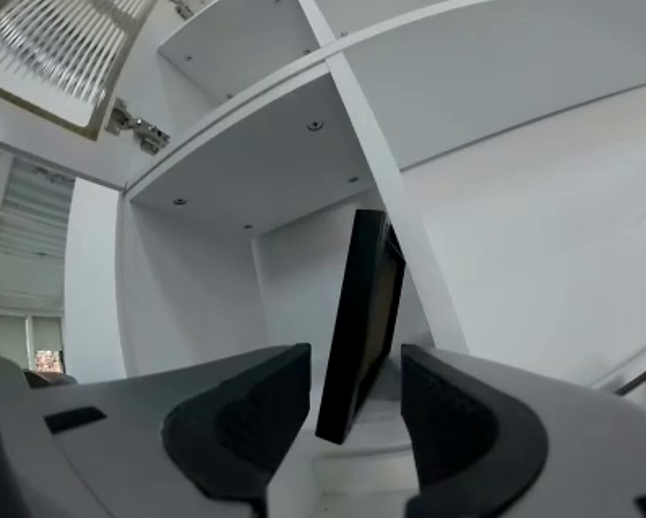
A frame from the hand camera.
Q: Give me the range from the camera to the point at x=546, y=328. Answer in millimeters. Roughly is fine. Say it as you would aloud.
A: two hundred sixty-three millimetres
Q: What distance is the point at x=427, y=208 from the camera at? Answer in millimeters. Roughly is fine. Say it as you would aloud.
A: three hundred forty-nine millimetres
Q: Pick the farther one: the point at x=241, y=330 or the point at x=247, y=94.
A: the point at x=241, y=330
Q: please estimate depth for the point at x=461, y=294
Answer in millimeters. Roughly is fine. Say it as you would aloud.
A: three hundred eighteen millimetres
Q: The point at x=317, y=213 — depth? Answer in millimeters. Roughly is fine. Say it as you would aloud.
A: four hundred thirteen millimetres
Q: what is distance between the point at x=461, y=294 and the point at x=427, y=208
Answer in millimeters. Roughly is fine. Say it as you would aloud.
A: one hundred thirty-nine millimetres
